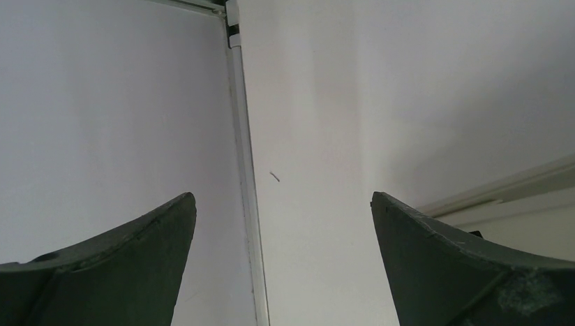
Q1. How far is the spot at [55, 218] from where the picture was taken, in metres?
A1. The range from the camera to the spot at [55, 218] is 0.201 m.

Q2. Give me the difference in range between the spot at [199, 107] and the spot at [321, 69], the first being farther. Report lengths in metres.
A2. With the spot at [321, 69] set to zero depth, the spot at [199, 107] sits at 0.081 m.

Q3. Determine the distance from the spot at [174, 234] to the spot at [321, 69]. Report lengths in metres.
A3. The Euclidean distance from the spot at [174, 234] to the spot at [321, 69] measures 0.141 m.

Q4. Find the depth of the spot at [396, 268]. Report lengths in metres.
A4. Seen from the camera, the spot at [396, 268] lies at a depth of 0.117 m.

